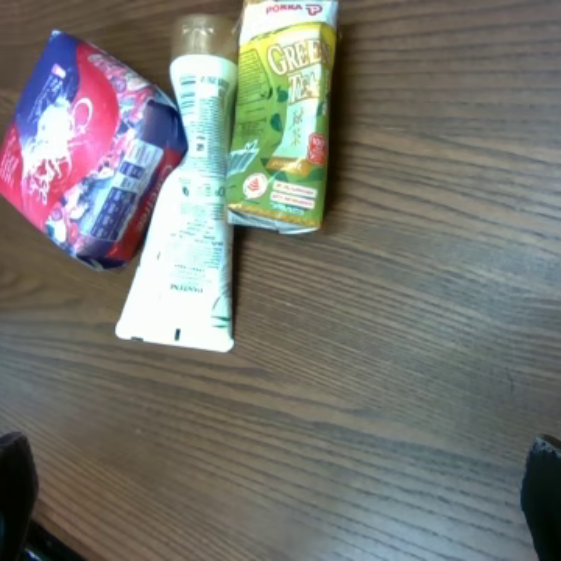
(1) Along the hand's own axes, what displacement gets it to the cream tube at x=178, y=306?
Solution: 6.5 cm left, 8.2 cm down, 21.9 cm forward.
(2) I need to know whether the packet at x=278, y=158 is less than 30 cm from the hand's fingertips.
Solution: Yep.
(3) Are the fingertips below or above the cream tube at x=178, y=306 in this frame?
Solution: Below.
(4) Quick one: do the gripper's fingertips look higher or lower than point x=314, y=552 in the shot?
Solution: Higher.
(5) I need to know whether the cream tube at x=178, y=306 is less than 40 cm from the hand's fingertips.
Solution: Yep.
